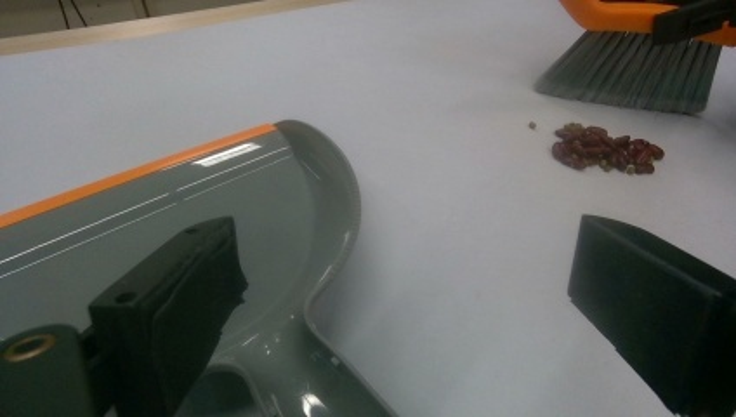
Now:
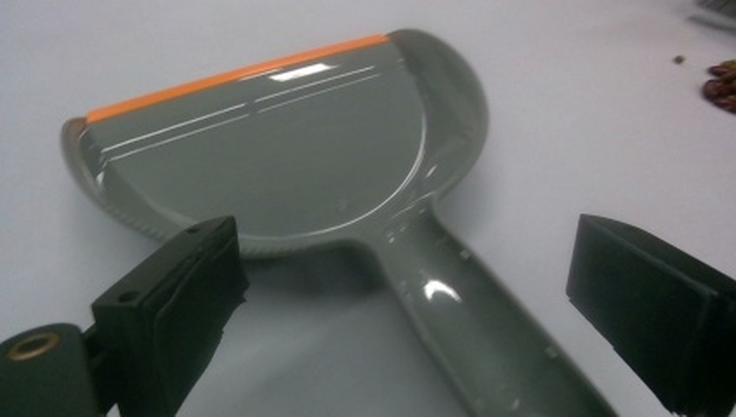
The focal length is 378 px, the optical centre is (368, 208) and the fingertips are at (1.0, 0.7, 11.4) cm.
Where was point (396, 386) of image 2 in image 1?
out of view
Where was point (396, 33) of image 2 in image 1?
[281, 124]
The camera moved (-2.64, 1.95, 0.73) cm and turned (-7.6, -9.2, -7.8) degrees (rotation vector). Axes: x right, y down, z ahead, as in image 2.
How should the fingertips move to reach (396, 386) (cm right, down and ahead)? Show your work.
Same point in image 1: out of view, so can't triangulate
Estimated depth ≈ 12.5 cm
Right of the camera = (x - centre x) × depth / focal length = (396 - 368) × 12.5 / 378 = 0.9 cm
Down from the camera = (y - centre y) × depth / focal length = (386 - 208) × 12.5 / 378 = 5.9 cm
From the fingertips = (right, down, depth) - fingertips = (0.9, 5.9, 12.5) - (1.0, 0.7, 11.4) = (-0.1, 5.2, 1.1) cm
If I closed now, would that point be between the fingertips? no
